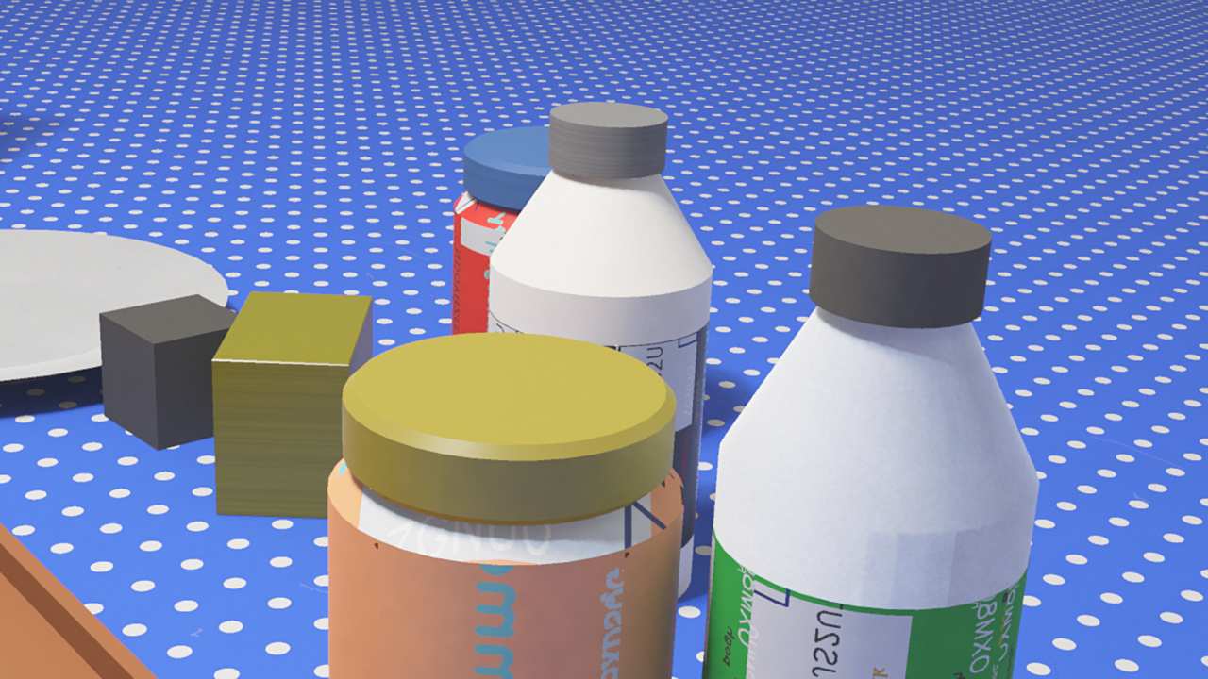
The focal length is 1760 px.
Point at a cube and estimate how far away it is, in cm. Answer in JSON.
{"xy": [162, 368], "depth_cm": 54.4}
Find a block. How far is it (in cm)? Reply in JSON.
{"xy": [285, 400], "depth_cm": 49.8}
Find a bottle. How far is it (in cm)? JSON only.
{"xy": [876, 473], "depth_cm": 29.0}
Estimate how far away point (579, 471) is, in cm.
29.7
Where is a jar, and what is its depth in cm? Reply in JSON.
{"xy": [504, 514], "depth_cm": 29.6}
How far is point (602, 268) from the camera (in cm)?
43.3
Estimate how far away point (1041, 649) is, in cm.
45.8
